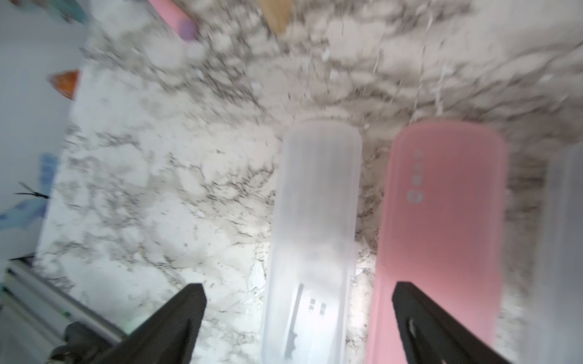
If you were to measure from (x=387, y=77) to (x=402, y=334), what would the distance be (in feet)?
0.604

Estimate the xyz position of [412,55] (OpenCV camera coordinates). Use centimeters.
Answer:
(10.7, -10.5, 18.2)

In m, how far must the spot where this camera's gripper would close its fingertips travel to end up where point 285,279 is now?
0.111

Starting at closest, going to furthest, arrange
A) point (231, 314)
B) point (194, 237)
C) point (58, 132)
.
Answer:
point (231, 314), point (194, 237), point (58, 132)

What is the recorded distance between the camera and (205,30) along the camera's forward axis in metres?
0.266

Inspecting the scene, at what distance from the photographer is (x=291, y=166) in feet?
0.684

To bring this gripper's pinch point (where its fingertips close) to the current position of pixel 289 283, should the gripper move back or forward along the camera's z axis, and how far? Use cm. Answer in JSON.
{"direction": "forward", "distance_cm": 10.2}

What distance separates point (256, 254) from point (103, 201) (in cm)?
25.8

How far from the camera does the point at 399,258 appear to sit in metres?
0.169

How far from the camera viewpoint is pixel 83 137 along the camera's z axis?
32.8cm

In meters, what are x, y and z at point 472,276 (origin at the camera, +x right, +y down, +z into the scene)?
(0.135, 0.067, 0.153)

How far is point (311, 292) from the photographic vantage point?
0.623 ft

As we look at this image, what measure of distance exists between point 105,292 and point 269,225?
25.9 cm

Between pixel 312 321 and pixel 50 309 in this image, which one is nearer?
pixel 312 321

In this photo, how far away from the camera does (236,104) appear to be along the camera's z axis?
0.239 meters

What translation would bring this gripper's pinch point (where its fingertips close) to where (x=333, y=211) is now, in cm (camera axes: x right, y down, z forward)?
(3.7, -2.4, 9.6)

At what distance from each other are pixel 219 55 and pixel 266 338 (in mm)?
301

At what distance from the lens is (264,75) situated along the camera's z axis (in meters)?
0.230

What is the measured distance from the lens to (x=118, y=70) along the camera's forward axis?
1.043 feet

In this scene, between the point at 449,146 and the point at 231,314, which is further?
the point at 231,314

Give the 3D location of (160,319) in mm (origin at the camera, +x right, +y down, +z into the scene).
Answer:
(-47, 46, 73)

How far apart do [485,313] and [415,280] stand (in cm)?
4.8

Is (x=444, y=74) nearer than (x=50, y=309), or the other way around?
(x=444, y=74)

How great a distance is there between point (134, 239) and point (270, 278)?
0.651 ft

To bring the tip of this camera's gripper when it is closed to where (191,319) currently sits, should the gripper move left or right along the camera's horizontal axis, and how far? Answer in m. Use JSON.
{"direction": "left", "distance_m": 0.045}

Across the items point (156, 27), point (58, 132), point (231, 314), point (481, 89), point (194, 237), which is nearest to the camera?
point (481, 89)

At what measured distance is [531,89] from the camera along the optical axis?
153 millimetres
